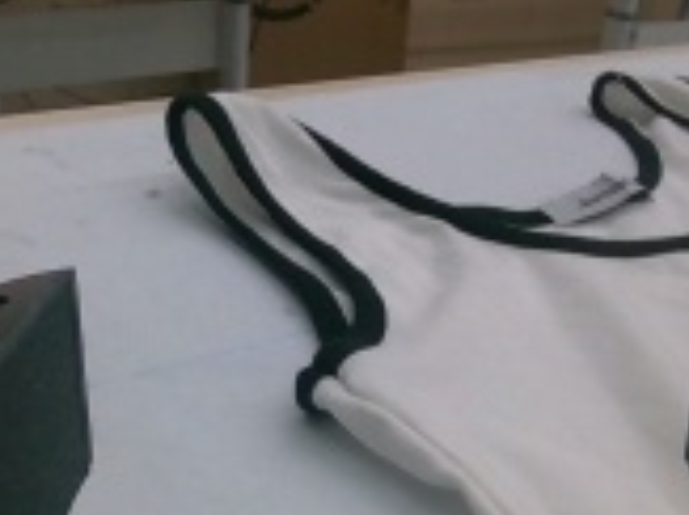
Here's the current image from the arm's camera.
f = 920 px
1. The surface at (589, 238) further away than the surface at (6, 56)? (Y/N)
N
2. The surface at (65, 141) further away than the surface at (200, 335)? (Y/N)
Y
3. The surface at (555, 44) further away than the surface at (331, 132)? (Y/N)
Y
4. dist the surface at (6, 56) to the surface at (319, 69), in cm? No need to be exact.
86 centimetres
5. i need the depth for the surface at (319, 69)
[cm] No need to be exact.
239 centimetres
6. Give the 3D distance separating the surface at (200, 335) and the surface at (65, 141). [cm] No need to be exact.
17 centimetres
